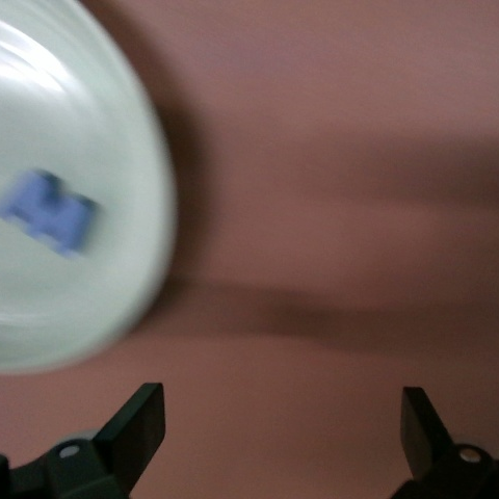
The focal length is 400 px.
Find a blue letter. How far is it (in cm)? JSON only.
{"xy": [47, 211], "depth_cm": 19.3}
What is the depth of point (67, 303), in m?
0.217
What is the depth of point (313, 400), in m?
0.251
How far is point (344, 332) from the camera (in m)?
0.234
